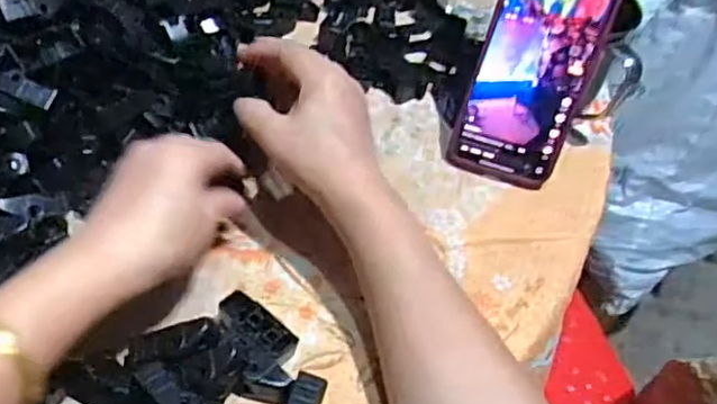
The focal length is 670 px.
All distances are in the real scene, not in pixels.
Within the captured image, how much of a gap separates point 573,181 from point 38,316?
1.249 ft

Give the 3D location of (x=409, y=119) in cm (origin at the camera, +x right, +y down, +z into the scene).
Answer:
(3.8, -6.3, 54.2)

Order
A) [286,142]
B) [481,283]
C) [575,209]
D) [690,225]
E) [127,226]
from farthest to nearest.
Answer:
[690,225], [575,209], [481,283], [286,142], [127,226]

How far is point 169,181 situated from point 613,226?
2.509 ft

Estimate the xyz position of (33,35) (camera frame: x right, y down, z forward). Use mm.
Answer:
(-218, -111, 440)

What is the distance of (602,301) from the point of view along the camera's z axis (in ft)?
3.245

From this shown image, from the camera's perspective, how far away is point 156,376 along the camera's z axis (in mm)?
321

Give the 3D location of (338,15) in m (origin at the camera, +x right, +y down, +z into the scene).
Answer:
(-0.020, -0.161, 0.607)

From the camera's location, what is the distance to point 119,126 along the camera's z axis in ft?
1.437

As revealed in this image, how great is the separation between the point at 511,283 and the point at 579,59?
0.523ft

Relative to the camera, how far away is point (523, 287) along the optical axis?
44.6 cm

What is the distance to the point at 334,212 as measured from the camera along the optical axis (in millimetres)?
384

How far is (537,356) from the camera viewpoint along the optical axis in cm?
42.9

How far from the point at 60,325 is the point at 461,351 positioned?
0.201 meters

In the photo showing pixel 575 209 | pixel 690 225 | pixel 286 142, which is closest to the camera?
pixel 286 142

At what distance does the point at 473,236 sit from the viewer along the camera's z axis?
1.546ft

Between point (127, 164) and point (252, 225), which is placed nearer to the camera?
point (127, 164)

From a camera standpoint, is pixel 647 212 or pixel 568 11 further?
pixel 647 212

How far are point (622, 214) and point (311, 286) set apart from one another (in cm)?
65.6

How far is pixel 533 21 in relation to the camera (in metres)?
0.488

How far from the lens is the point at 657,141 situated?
914mm

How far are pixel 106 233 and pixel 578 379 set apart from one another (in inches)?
23.79
